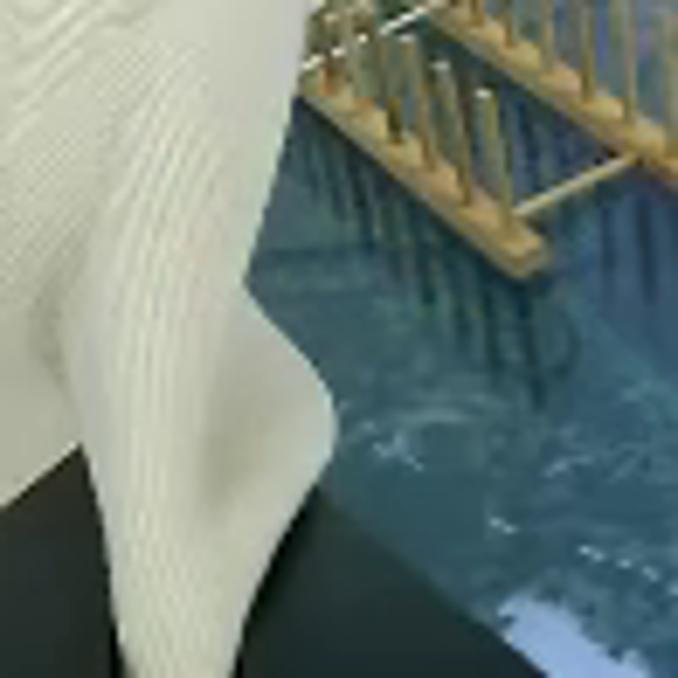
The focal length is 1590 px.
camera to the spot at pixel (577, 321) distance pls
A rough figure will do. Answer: About 79 cm.
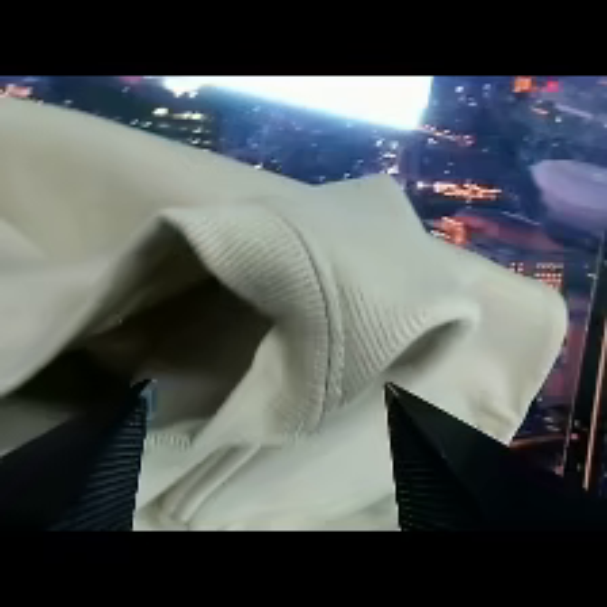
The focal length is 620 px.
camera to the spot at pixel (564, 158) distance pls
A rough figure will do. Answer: About 43 cm.
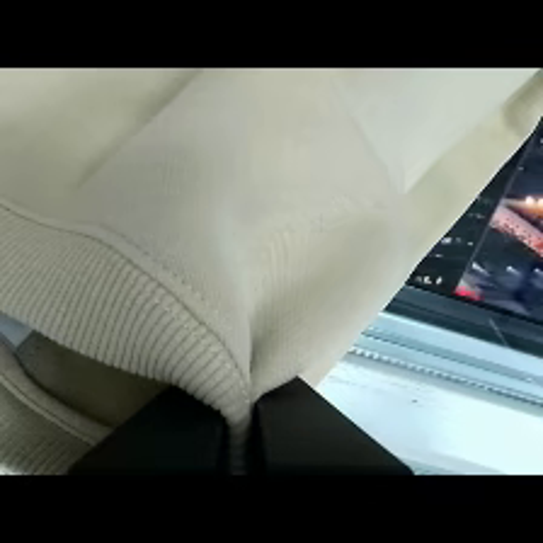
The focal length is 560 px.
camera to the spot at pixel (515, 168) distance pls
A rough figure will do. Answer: About 34 cm.
